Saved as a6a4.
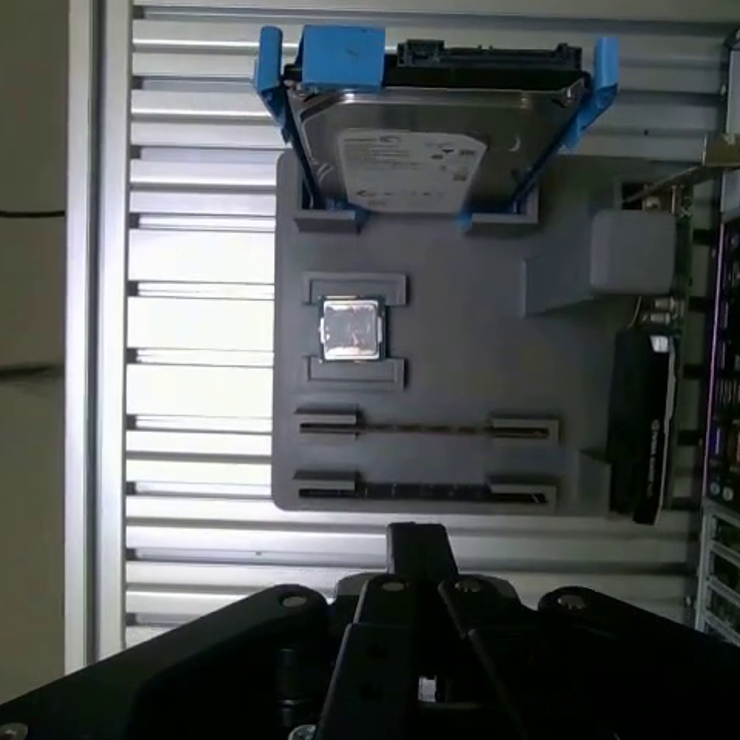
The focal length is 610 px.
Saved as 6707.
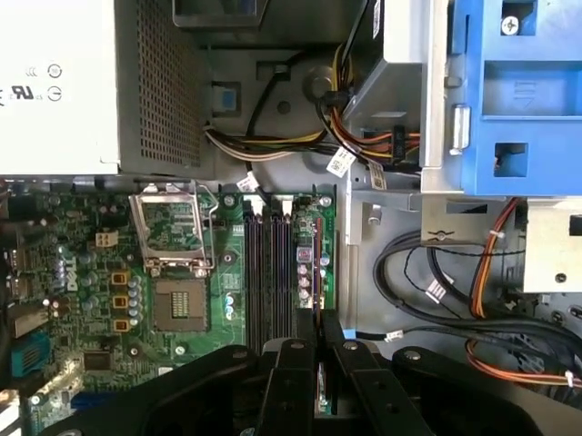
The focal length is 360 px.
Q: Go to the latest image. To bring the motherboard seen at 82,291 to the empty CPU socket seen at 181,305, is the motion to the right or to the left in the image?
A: right
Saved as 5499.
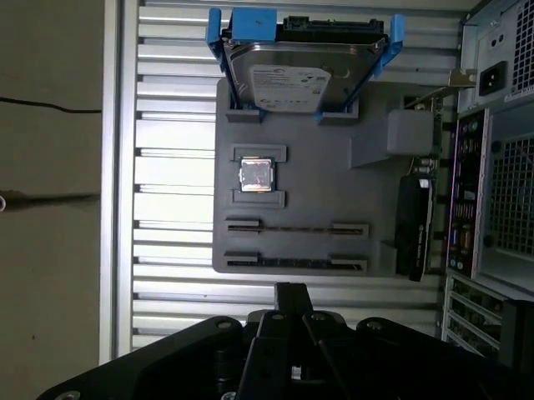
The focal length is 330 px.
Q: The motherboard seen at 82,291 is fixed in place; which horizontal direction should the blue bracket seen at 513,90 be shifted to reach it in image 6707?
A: left
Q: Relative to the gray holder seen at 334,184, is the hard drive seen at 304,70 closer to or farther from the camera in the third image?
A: closer
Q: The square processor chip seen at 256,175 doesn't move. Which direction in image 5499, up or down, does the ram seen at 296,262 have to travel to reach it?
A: up
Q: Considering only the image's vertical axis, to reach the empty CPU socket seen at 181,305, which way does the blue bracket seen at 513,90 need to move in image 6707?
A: down
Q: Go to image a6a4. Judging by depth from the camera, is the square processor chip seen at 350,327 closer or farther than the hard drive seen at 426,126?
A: farther
